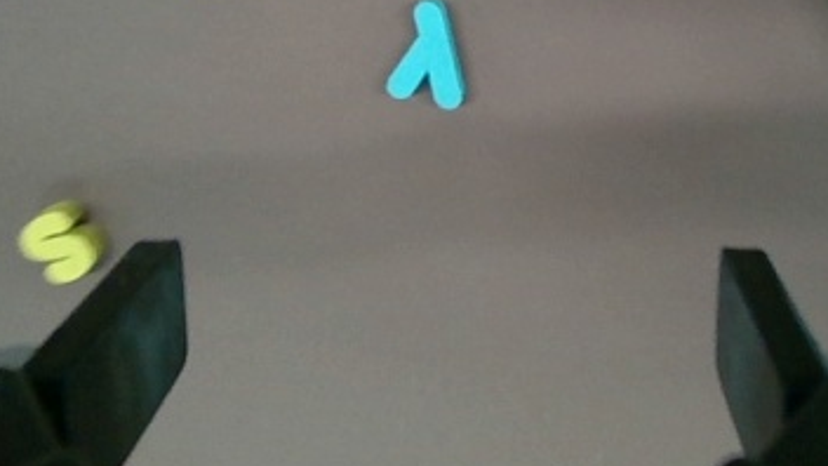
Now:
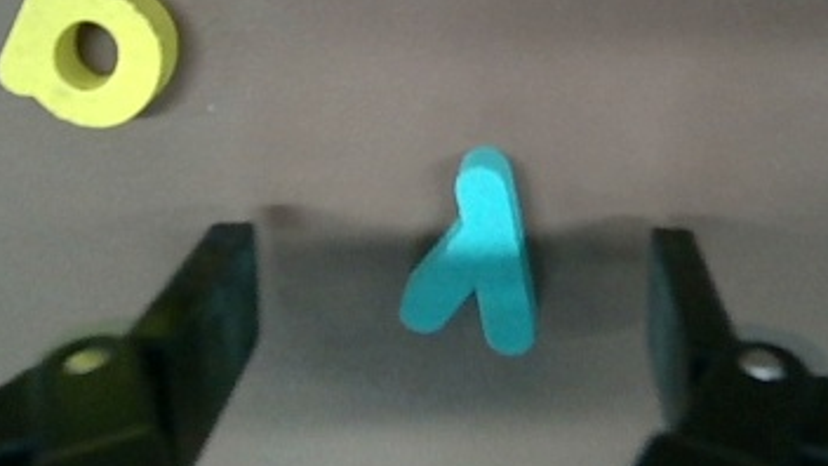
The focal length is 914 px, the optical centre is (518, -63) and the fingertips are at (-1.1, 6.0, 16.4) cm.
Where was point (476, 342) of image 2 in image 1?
[429, 102]
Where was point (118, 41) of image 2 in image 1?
out of view
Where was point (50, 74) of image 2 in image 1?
out of view
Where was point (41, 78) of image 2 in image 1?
out of view
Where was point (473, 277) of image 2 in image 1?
[426, 65]
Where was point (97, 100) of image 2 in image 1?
out of view
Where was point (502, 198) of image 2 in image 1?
[441, 22]
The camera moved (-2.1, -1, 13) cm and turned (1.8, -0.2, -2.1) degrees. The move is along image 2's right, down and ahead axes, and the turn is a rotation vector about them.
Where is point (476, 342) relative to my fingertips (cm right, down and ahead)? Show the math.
In image 1: (429, 102)
Lens distortion: small
Corrected for the turn = (429, 102) rotated by (-1.8, 0.2, 2.1) degrees = (425, 128)
Shift in y = 128 - 342 = -214 px
Pixels from centre = 128 - (-63) = 191 px
Depth = (focal length × move down - pixels from centre × move ahead) / shift = (914 × (-1) - 191 × 13) / (-214) = (-914 - 2483) / (-214) = -3397 / (-214) = 15.9 cm
Right of the camera = (x - centre x) × depth / focal length = (476 - 518) × 15.9 / 914 = -0.7 cm
Down from the camera = (y - centre y) × depth / focal length = (342 - (-63)) × 15.9 / 914 = 7.0 cm
From the fingertips = (right, down, depth) - fingertips = (-0.7, 7.0, 15.9) - (-1.1, 6.0, 16.4) = (0.4, 1.0, -0.5) cm
Between the fingers? maybe
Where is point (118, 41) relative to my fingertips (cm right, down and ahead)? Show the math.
In image 1: out of view, so can't triangulate
Depth by eye ≈ 14.7 cm
Right of the camera = (x - centre x) × depth / focal length = (118 - 518) × 14.7 / 914 = -6.4 cm
Down from the camera = (y - centre y) × depth / focal length = (41 - (-63)) × 14.7 / 914 = 1.7 cm
From the fingertips = (right, down, depth) - fingertips = (-6.4, 1.7, 14.7) - (-1.1, 6.0, 16.4) = (-5.3, -4.3, -1.7) cm
Between the fingers? no
